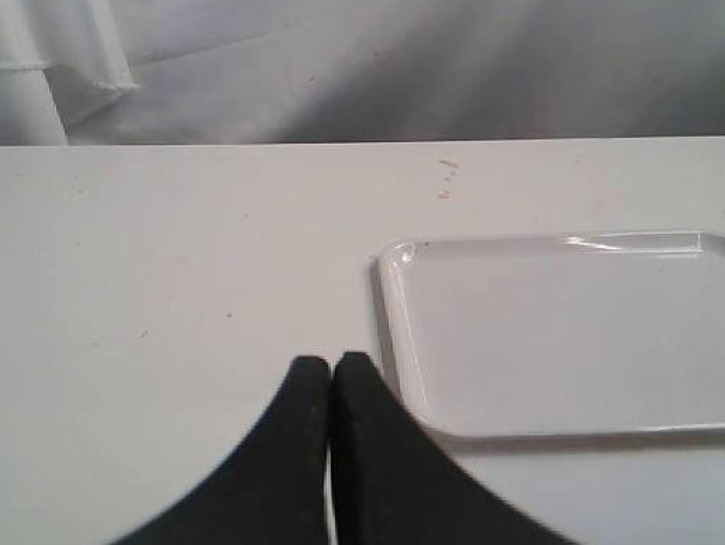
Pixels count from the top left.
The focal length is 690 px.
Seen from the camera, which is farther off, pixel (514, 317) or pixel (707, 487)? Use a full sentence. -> As for pixel (514, 317) and pixel (707, 487), the farther away is pixel (514, 317).
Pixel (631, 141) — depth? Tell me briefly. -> The distance between the lens and pixel (631, 141) is 700 mm.
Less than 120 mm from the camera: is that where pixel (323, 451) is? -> Yes.
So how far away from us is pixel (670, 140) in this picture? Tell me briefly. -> The picture puts pixel (670, 140) at a depth of 703 mm.
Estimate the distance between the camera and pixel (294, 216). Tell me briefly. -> Along the camera's viewing axis, pixel (294, 216) is 569 mm out.
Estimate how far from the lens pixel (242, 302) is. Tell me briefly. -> Measured from the camera, pixel (242, 302) is 468 mm away.
